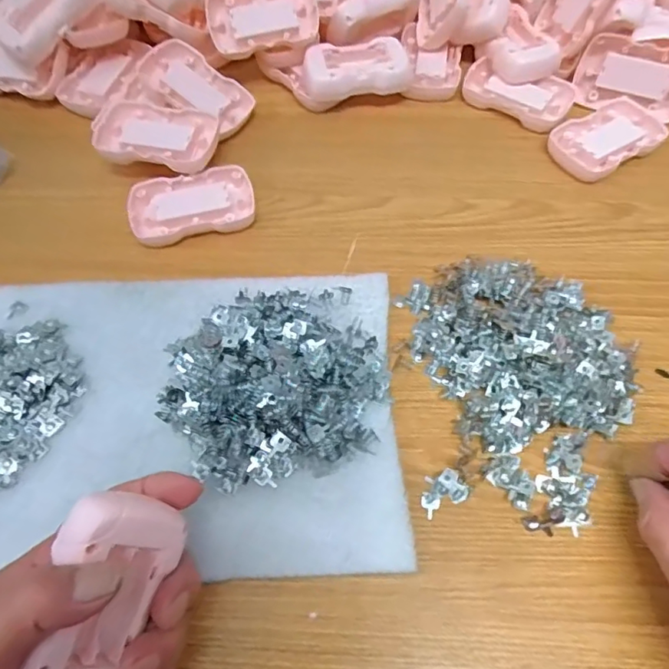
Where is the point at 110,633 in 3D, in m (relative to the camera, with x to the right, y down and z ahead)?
(-0.100, 0.134, 0.241)

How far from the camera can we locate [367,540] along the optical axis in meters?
0.282

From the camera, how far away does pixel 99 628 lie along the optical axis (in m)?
0.238

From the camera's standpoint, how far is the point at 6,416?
0.318 metres

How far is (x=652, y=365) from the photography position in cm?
33.9

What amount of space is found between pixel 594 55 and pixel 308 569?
0.452 meters

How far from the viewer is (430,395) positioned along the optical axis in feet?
1.084

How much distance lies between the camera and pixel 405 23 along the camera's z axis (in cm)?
49.3

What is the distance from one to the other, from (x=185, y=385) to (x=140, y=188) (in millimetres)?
175

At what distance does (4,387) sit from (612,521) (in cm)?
36.1

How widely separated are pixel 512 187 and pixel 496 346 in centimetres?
15.5

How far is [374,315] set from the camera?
1.141ft

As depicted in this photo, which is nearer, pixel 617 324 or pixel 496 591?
pixel 496 591

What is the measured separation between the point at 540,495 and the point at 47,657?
9.76 inches

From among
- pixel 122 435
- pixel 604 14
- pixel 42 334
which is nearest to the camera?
pixel 122 435

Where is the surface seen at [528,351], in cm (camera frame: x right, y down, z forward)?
(11.6, 1.0, 32.1)

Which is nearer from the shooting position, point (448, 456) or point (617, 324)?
point (448, 456)

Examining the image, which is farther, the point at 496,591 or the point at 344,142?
the point at 344,142

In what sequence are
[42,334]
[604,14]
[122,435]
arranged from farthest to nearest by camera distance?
1. [604,14]
2. [42,334]
3. [122,435]

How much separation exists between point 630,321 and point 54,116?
48.6cm

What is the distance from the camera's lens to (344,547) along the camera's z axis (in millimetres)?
281

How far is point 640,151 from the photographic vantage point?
422 mm

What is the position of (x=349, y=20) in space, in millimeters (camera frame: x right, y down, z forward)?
(13, -265, 453)
